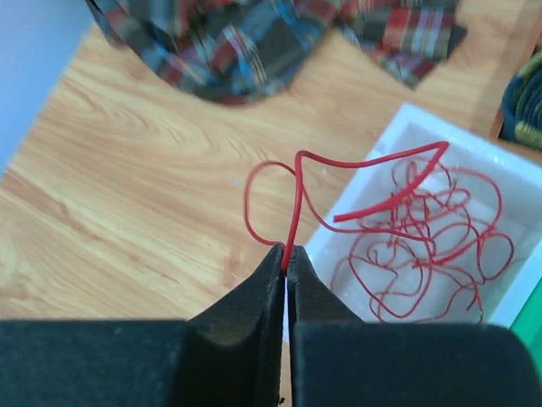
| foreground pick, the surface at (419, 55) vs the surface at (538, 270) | The surface at (538, 270). |
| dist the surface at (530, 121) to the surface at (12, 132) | 0.545 meters. |
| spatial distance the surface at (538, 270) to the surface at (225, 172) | 0.267 meters. |
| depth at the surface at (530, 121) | 0.257 meters. |
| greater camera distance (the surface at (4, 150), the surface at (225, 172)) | The surface at (4, 150). |
